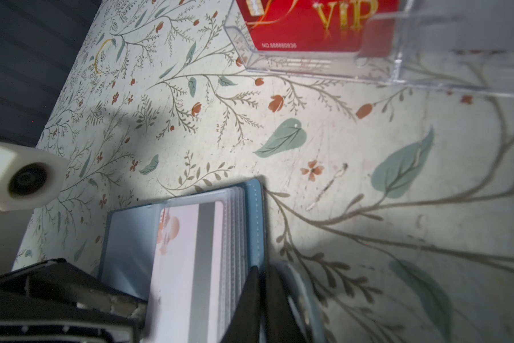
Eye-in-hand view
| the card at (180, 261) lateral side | Left |
